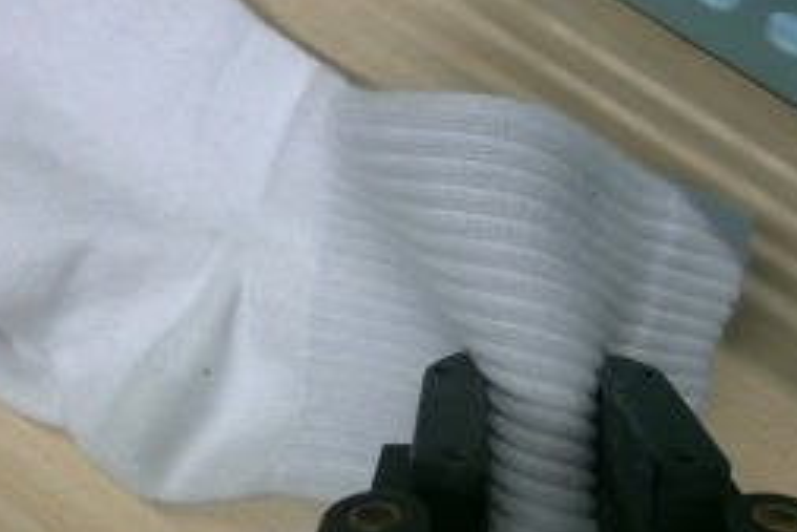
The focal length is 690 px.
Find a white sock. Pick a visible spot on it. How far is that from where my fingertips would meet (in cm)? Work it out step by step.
Where the fingertips would meet: at (531, 407), depth ≈ 11.2 cm
White sock: at (215, 234), depth ≈ 11.6 cm
Ahead = object depth − fingertip depth = 11.6 − 11.2 = 0.4 cm
Right of the fingertips ≈ -5.3 cm
Down from the fingertips ≈ -2.9 cm
Straight-line distance = √(ahead² + right² + down²) = √(0.4² + (-5.3)² + (-2.9)²) = 6.1 cm
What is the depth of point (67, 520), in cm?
14.5
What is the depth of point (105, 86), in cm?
11.9
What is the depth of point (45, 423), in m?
0.145
